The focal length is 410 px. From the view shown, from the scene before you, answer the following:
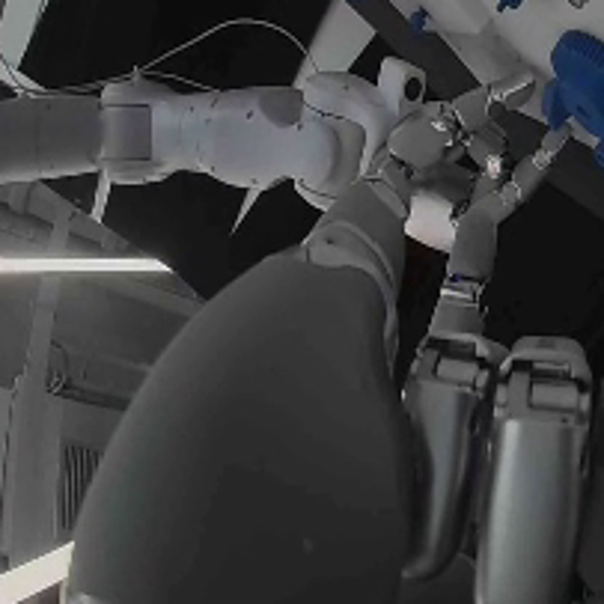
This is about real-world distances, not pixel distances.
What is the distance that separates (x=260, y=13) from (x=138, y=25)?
53.8 centimetres

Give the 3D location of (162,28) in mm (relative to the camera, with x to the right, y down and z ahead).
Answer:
(-578, -870, 1429)

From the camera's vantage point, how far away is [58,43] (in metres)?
1.528

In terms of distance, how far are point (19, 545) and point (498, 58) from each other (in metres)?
2.593

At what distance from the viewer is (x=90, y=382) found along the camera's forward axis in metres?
2.717

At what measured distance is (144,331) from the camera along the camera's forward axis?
321.5 centimetres

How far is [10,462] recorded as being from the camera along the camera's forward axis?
198.5 cm

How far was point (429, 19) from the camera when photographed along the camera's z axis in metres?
0.286

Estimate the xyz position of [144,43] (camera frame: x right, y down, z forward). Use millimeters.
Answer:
(-659, -836, 1456)

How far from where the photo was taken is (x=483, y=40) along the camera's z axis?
27.0 cm

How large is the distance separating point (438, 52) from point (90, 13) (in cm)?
169.7

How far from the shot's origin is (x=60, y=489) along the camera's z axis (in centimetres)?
214.1

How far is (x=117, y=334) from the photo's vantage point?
3.076 metres

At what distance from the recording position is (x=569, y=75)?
0.162m

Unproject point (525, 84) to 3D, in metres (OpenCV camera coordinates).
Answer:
(0.153, -0.124, 0.236)
